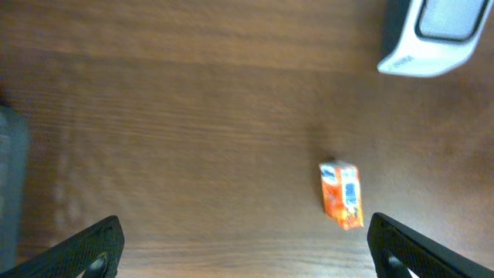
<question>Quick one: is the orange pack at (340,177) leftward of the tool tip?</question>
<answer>No.</answer>
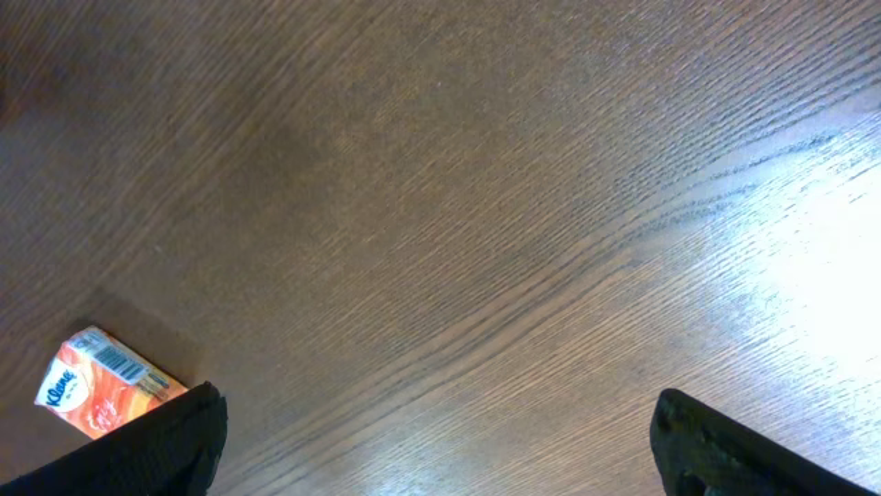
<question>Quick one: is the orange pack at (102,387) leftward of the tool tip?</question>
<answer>Yes.</answer>
